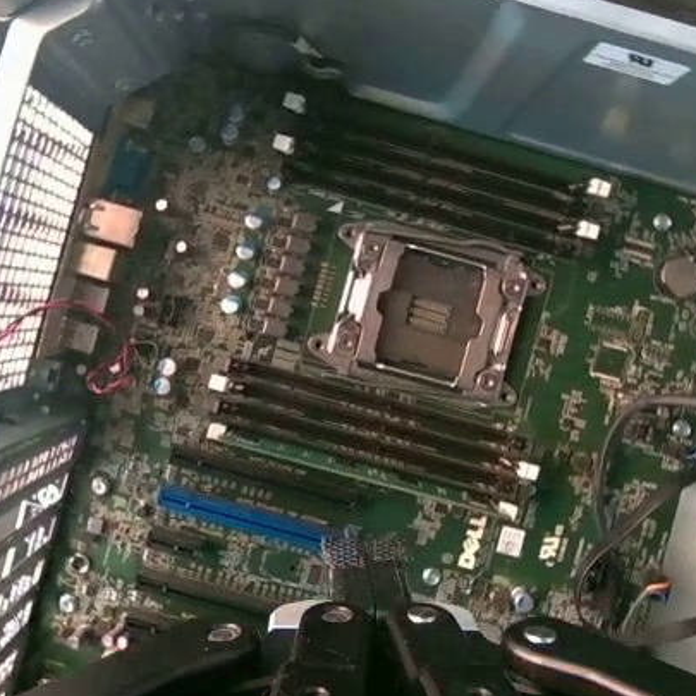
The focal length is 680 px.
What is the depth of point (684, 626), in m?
0.327
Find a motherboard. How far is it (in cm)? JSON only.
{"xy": [394, 318], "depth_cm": 32.5}
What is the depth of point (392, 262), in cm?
32.0
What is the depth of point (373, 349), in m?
0.319
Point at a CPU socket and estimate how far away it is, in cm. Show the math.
Position in the image: (432, 303)
Opposite edges: (343, 292), (516, 329)
Apparent size = √((516 - 343)² + (329 - 292)²) = 177 px
Actual size ≈ 8.4 cm
Depth = focal length · actual size / apparent size = 680 · 8.4 / 177 = 32.3 cm
